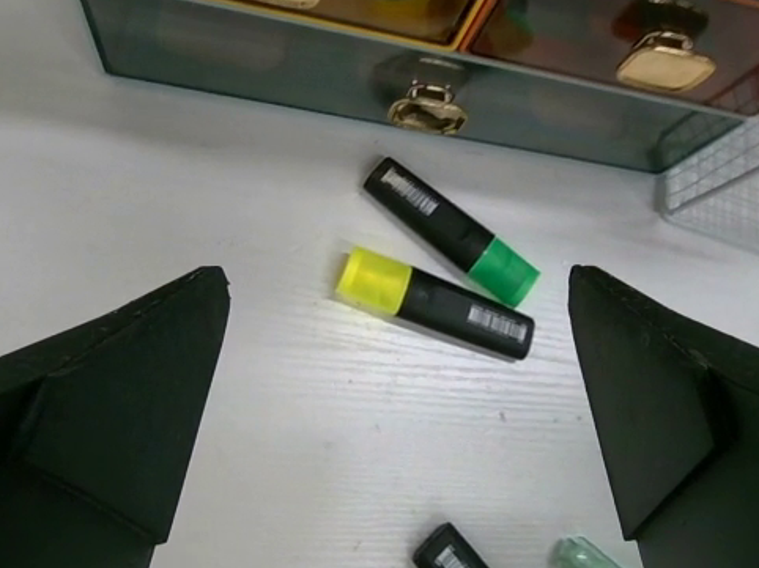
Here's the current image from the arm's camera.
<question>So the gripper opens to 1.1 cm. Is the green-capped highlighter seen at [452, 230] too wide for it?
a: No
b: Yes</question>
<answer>b</answer>
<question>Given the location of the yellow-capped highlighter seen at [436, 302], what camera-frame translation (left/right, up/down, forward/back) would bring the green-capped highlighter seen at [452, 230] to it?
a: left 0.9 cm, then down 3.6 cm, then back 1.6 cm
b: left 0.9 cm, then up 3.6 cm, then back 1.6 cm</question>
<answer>a</answer>
